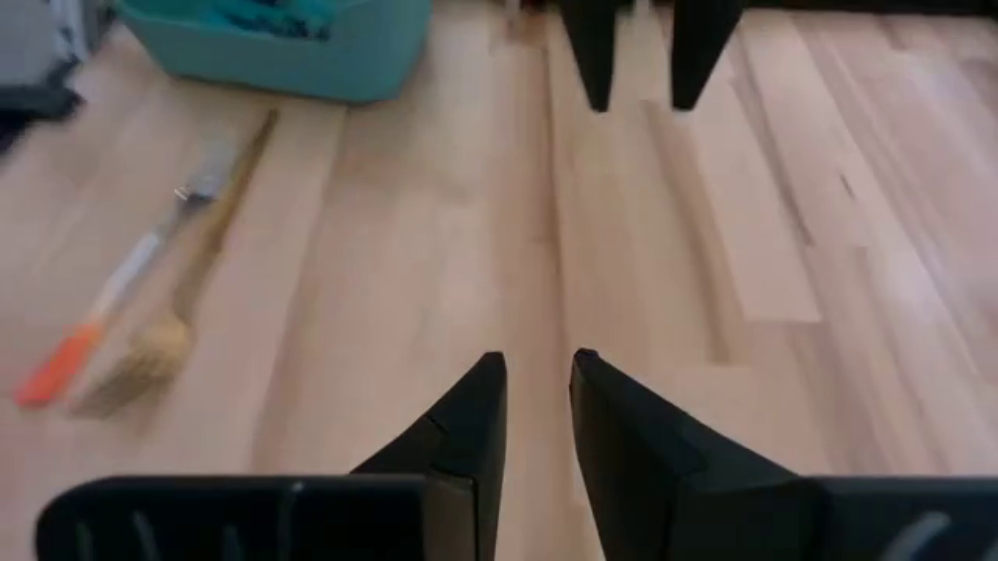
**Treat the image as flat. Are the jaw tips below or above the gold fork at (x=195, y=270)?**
In the image, the jaw tips are below the gold fork at (x=195, y=270).

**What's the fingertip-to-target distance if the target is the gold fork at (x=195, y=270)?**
About 23.1 cm from the gold fork at (x=195, y=270).

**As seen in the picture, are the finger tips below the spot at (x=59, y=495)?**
No.

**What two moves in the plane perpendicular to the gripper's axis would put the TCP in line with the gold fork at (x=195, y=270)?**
Move the gripper 16.9 cm to the left and 3.1 cm down.

